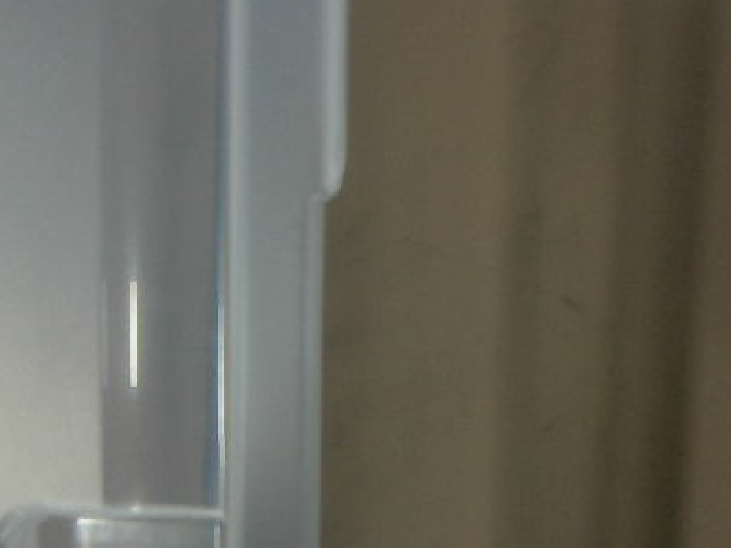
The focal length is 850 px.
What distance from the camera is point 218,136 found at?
31.8 cm

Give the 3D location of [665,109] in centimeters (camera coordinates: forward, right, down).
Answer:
(31.1, 11.1, -6.1)

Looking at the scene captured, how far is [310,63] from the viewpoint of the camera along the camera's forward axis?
155 millimetres

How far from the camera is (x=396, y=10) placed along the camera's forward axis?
1.024 feet

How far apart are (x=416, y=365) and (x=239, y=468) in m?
0.176

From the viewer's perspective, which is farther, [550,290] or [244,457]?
[550,290]

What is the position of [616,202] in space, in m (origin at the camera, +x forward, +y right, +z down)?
(0.314, 0.094, -0.027)

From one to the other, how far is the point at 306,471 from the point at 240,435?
14mm

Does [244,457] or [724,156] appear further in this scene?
[724,156]

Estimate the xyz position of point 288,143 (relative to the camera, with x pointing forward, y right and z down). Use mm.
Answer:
(152, -13, -23)

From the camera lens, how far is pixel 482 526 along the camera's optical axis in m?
0.328

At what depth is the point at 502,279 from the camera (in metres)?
0.319

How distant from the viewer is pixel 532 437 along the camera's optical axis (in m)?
0.324

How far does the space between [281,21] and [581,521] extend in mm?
244

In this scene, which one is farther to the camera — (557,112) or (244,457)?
(557,112)

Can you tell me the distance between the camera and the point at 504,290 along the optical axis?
31.9 cm

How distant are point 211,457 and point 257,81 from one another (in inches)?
8.15

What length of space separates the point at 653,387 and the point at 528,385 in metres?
0.048

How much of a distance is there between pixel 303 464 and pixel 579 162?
0.652ft

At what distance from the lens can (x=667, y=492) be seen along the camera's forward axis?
12.72 inches

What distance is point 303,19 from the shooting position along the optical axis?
15.4 cm
